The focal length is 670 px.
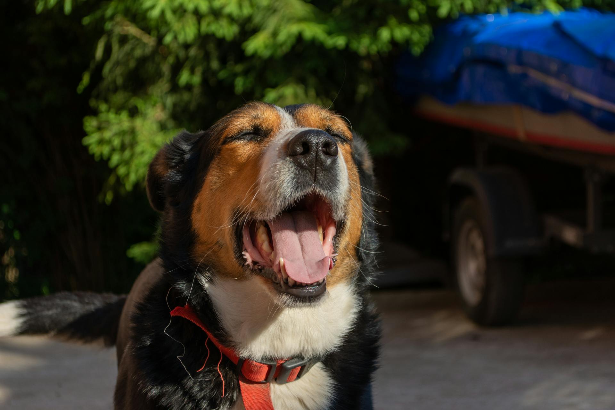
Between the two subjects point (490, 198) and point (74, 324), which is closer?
point (74, 324)

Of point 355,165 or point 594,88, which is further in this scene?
point 594,88

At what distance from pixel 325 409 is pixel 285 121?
1153 mm

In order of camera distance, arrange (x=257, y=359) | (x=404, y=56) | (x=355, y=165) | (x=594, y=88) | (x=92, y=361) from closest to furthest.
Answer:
1. (x=257, y=359)
2. (x=355, y=165)
3. (x=594, y=88)
4. (x=92, y=361)
5. (x=404, y=56)

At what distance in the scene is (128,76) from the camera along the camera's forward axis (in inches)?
230

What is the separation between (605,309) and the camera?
5.88 metres

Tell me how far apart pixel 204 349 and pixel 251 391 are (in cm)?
24

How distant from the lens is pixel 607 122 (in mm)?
3848

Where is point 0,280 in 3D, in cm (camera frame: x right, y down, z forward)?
(-330, 81, 721)

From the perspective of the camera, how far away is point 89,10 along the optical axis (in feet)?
19.1

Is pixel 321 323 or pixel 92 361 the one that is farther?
pixel 92 361

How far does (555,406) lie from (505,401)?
280 millimetres

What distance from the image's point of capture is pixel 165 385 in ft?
7.89

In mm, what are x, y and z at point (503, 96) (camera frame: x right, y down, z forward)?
(1361, -752, 4668)

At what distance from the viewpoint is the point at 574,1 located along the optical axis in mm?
5773

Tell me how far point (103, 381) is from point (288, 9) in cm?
301

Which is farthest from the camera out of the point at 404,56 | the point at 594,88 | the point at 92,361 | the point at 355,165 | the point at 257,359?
the point at 404,56

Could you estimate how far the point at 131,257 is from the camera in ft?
24.7

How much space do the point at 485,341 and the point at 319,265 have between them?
3.05 metres

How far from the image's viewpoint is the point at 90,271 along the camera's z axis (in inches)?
301

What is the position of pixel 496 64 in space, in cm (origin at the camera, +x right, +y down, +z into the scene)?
(132, -98, 469)

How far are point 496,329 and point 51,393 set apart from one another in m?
3.33

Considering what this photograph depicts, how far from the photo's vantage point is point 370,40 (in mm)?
5188
